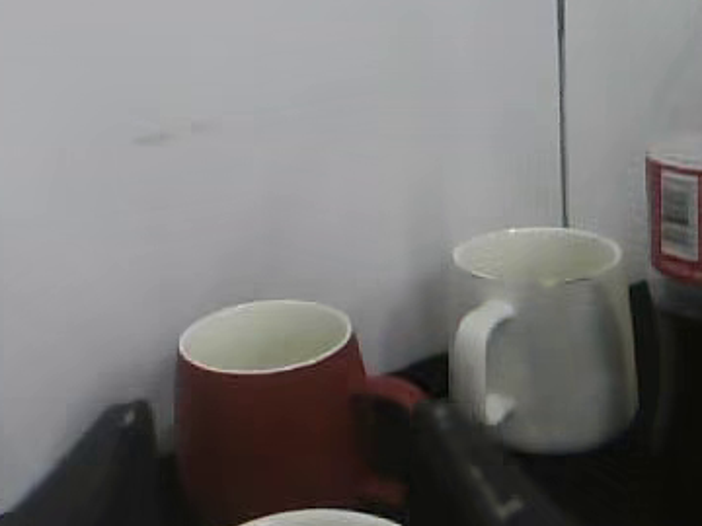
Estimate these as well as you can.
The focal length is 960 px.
tool tip to the cup near <541, 359>	36cm
gripper approach distance the red mug	24cm
